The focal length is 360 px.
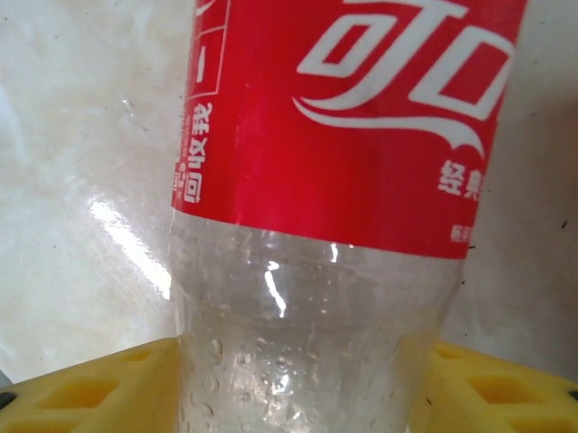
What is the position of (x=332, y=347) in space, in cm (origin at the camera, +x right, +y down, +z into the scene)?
(0.9, 2.7, 7.4)

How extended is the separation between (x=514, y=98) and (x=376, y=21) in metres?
0.07

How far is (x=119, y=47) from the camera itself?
0.358 ft

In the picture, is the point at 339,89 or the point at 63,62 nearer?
the point at 339,89

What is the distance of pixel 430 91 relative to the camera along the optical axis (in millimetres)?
68

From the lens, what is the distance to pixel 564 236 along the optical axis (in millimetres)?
116

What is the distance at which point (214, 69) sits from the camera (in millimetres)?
72

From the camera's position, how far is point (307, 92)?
0.220ft

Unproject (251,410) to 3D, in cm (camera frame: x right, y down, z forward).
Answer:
(-0.8, 4.2, 7.6)

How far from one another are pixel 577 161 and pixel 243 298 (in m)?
0.12

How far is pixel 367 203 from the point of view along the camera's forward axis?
0.222ft

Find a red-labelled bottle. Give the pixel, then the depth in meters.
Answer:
(353, 106), 0.067 meters

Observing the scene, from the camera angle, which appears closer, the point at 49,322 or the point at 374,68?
the point at 374,68

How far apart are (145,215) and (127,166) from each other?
0.053 feet

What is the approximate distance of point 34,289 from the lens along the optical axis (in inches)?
4.53

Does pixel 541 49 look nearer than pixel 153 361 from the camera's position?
No

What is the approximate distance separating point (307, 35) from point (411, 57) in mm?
20

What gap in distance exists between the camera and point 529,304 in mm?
118
